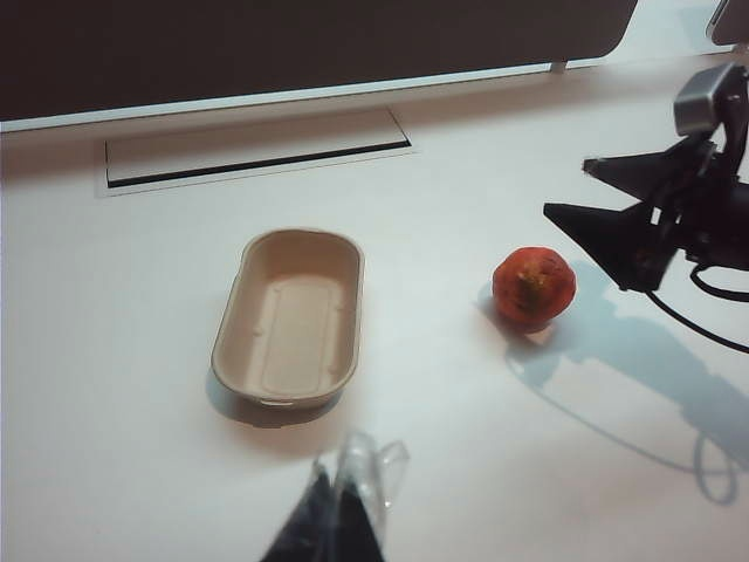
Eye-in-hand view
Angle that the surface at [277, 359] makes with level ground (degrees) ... 1
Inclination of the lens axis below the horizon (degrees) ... 48
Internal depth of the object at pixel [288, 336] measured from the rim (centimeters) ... 4.9
